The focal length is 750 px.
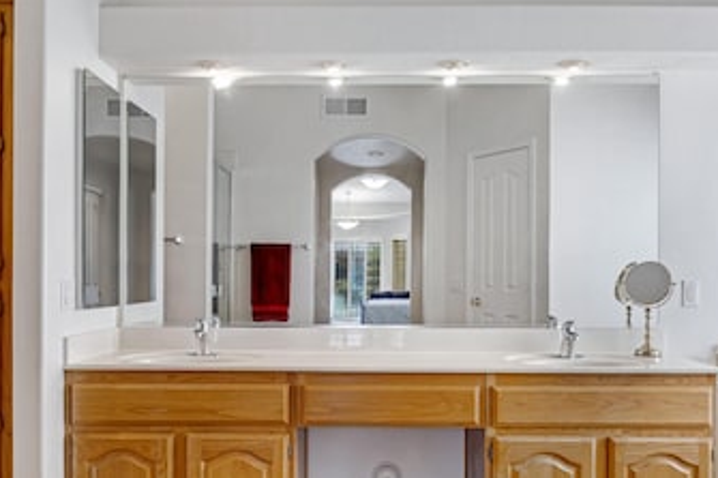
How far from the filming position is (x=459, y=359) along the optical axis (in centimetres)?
316

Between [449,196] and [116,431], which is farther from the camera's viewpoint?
[449,196]

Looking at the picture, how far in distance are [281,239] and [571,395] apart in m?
1.41

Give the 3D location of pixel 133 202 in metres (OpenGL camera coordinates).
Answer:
(-0.99, 0.16, -3.23)

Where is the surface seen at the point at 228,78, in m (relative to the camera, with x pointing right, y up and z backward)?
(-0.60, 0.73, -3.41)

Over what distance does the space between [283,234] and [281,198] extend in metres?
0.17

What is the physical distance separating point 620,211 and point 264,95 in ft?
5.50

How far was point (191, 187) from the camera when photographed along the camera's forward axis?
3394 millimetres

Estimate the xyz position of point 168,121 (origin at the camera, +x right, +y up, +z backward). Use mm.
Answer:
(-882, 539, -3424)

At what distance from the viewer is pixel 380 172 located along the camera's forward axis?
3.40 m

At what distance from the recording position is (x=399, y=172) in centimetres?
340

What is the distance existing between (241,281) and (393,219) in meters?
0.74

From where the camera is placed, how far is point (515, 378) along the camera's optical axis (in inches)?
112

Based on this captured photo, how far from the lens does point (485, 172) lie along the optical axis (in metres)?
3.38

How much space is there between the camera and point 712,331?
11.1ft

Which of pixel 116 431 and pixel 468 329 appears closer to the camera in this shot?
pixel 116 431

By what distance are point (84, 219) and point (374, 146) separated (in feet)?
4.27

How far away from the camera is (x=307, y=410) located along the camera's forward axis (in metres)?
2.81

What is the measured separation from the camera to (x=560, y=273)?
3.34 m

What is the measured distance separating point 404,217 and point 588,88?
1.00 metres

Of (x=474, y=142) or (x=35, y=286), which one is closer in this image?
(x=35, y=286)
